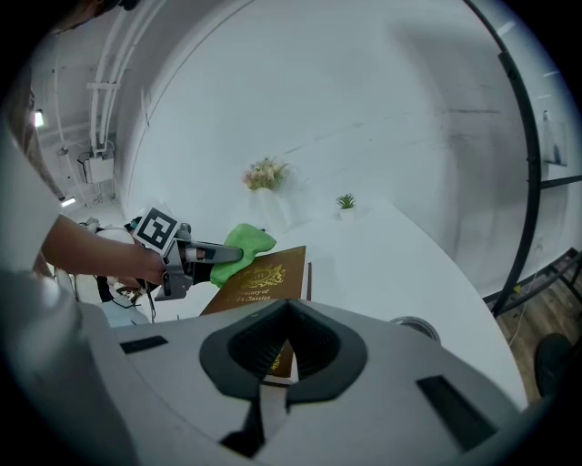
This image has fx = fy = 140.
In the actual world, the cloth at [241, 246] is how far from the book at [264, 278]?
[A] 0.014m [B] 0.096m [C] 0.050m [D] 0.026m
[B]
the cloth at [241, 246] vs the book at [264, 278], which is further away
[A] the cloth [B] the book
[A]
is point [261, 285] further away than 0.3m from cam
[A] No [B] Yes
[A]
